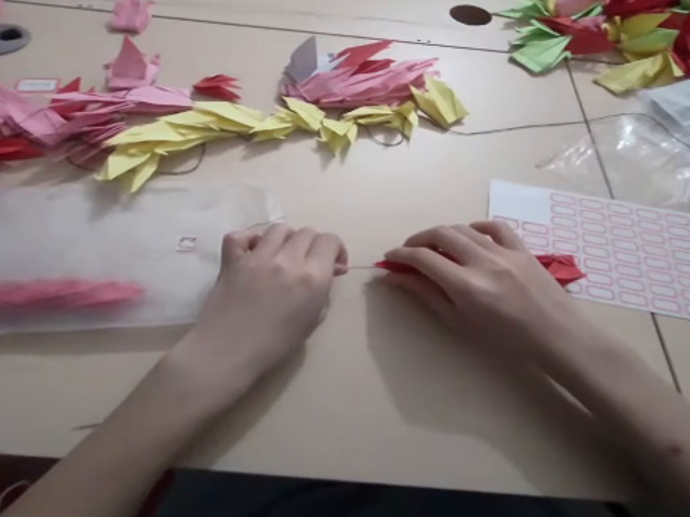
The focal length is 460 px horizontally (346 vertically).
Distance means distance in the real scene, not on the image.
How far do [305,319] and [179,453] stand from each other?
0.347 feet

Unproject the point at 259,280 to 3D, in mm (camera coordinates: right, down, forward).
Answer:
(-52, 16, 291)

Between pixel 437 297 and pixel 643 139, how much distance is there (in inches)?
12.78

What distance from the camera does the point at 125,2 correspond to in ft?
1.343

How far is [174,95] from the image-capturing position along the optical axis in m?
0.386

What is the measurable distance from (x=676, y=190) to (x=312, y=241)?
0.352 metres

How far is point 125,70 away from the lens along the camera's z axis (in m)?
0.386

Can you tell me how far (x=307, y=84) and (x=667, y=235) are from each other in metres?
0.360

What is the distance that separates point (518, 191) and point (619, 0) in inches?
14.62

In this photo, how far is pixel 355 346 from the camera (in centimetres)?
34.7

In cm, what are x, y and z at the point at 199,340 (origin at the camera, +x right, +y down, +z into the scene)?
(-8.1, 5.7, 27.8)

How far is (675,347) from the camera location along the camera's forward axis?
1.242ft

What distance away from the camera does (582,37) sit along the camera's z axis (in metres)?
0.459

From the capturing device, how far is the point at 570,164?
0.430m

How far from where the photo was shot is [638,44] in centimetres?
47.8

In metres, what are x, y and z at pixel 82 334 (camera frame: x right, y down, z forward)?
(-0.165, 0.060, 0.310)

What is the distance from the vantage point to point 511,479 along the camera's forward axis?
33.0 centimetres
